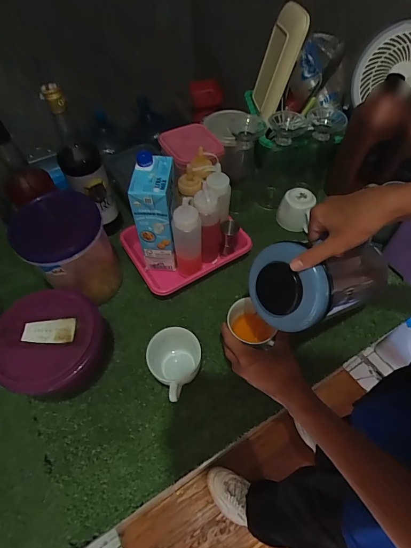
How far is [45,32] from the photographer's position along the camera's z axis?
3.592 ft

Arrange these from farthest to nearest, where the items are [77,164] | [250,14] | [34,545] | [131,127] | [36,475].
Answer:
[131,127] → [250,14] → [77,164] → [36,475] → [34,545]

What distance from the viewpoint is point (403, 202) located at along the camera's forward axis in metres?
0.313

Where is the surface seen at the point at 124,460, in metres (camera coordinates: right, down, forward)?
(-0.114, 0.263, 0.442)

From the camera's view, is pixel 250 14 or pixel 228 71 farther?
pixel 228 71

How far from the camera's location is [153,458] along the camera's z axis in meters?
0.442

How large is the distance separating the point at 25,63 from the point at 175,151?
1.001 meters

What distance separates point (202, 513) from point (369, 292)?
35.42 inches

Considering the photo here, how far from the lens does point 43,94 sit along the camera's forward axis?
1.517 ft

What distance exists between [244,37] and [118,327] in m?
0.971

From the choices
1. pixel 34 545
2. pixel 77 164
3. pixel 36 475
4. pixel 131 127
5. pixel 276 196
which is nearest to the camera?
pixel 34 545

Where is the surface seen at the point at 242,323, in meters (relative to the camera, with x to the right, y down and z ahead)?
(0.064, 0.086, 0.543)

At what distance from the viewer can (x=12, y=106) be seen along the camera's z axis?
131.6 centimetres

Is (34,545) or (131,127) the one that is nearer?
(34,545)

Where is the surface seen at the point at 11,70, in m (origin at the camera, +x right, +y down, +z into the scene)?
(-0.745, -0.780, 1.200)

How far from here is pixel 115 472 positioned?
433mm

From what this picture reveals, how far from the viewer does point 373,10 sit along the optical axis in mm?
907

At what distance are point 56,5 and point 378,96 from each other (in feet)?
3.574

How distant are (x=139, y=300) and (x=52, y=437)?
247mm

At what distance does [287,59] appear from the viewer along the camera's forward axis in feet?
2.081

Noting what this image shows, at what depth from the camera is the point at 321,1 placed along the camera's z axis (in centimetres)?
79.8

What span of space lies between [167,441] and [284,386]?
196mm

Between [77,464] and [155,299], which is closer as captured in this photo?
[77,464]
